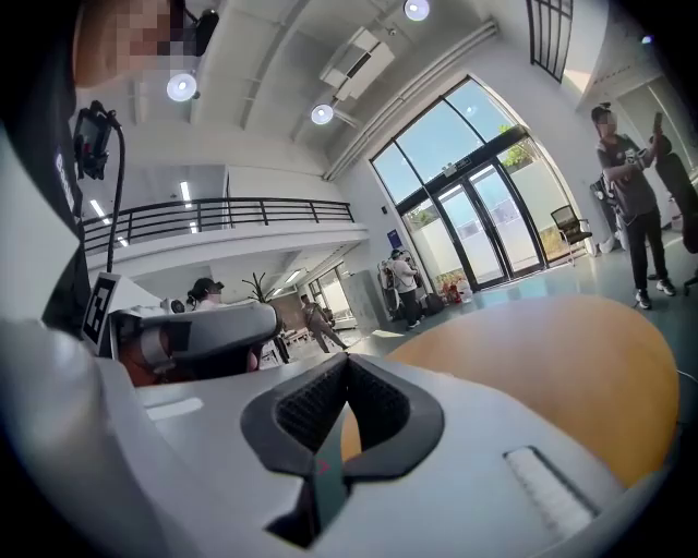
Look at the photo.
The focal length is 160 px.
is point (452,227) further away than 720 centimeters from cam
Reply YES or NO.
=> NO
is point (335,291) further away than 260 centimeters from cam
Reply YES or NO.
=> YES
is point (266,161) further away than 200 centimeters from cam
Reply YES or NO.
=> YES
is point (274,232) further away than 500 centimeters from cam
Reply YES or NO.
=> NO
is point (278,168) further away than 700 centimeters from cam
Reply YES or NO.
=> NO
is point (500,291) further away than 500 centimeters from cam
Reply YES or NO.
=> NO
